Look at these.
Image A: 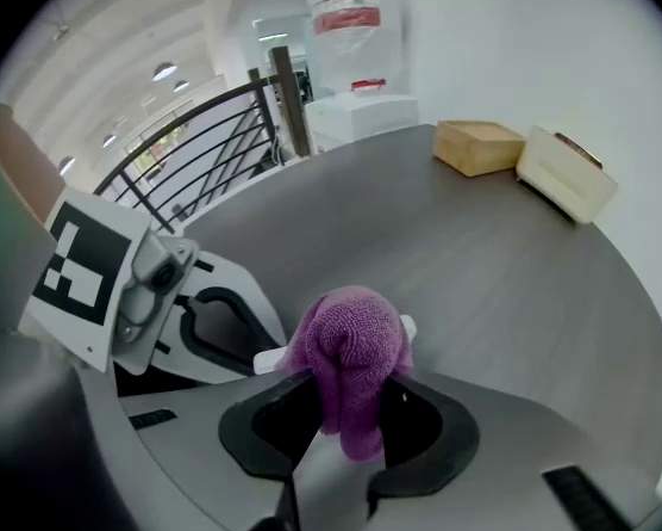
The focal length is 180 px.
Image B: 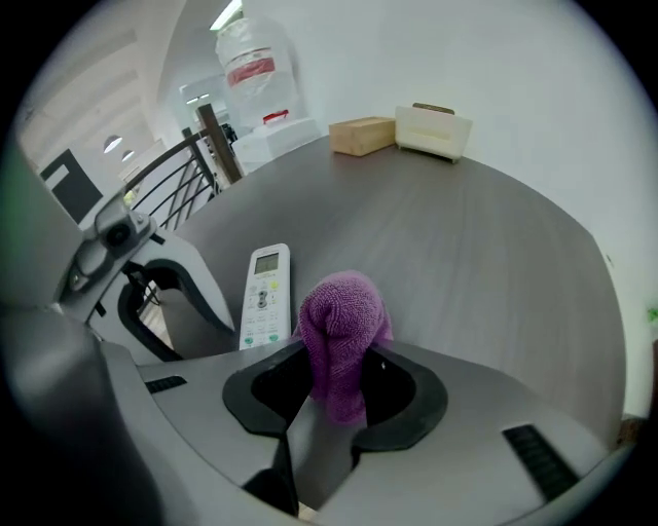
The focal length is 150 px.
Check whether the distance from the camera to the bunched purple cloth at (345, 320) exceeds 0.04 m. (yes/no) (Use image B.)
Yes.
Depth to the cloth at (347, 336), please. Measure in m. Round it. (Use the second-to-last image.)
Somewhere near 0.08 m.
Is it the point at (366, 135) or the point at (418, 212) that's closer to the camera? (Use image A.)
That's the point at (418, 212).
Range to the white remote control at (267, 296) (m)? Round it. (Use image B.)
Approximately 0.14 m.
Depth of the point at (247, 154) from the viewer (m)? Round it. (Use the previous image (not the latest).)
About 2.48 m from the camera.
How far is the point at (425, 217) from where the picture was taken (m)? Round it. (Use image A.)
Close to 0.25 m.
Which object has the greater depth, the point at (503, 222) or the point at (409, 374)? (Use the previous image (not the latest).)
I'd go with the point at (503, 222).
